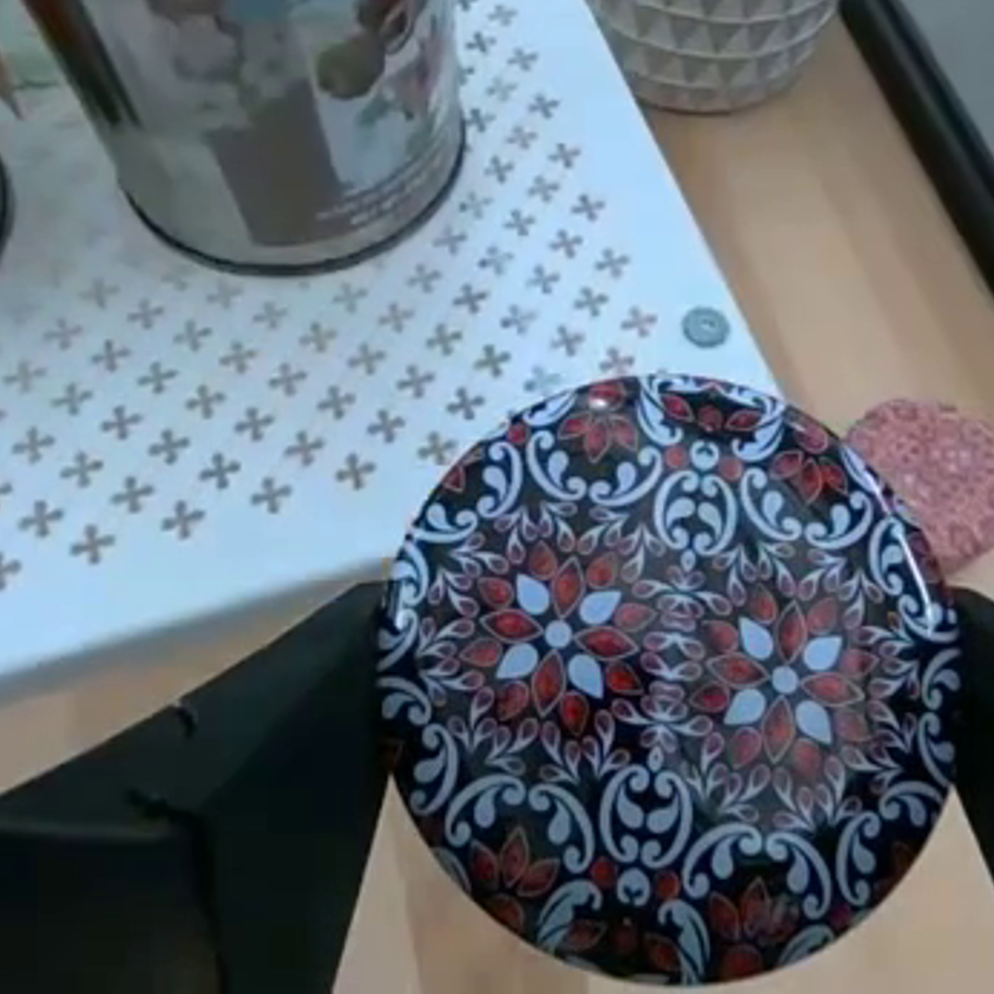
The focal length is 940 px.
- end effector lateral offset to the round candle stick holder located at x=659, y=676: 3 mm to the left
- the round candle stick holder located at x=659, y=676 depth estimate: 89 mm
